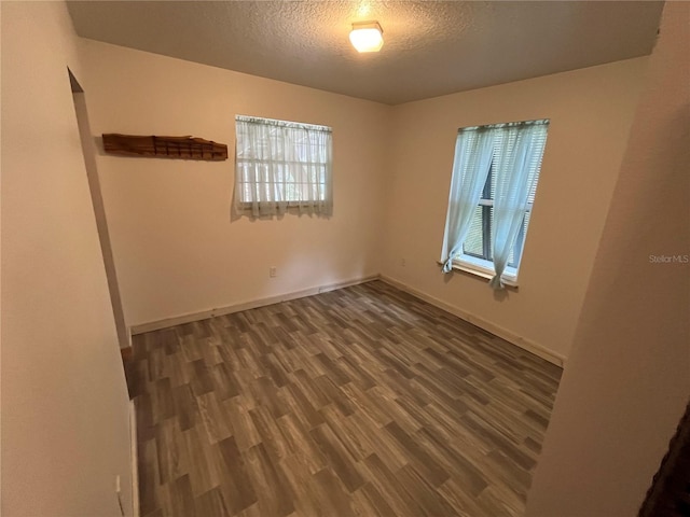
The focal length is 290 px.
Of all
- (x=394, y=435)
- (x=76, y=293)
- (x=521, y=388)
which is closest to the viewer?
(x=76, y=293)

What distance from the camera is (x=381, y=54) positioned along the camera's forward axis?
6.82ft

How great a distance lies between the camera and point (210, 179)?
2701mm

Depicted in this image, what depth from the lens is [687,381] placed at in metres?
0.41

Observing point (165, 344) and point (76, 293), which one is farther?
point (165, 344)

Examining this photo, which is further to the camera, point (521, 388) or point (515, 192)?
point (515, 192)

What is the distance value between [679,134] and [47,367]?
1.13 metres

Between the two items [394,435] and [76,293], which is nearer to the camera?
[76,293]

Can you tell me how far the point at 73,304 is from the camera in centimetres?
83

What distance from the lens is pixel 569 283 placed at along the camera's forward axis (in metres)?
2.34

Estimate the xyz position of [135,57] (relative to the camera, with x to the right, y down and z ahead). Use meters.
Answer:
(-1.60, -1.53, 2.21)

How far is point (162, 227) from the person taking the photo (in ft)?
8.48

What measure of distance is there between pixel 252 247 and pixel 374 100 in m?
2.24

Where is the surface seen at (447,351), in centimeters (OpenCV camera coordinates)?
(92, 83, 258)

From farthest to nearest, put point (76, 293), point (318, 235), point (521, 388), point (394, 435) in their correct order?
point (318, 235)
point (521, 388)
point (394, 435)
point (76, 293)

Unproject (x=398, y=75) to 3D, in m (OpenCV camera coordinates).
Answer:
(0.46, -1.58, 2.51)

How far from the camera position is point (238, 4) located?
60.1 inches

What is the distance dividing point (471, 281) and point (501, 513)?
6.78 ft

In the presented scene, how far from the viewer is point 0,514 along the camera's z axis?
0.33m

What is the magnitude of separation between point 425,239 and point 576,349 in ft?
9.88

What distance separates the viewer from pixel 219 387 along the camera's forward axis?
2.05 m

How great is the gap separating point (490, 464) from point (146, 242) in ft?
9.80

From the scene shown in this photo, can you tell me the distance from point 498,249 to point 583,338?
7.86 feet
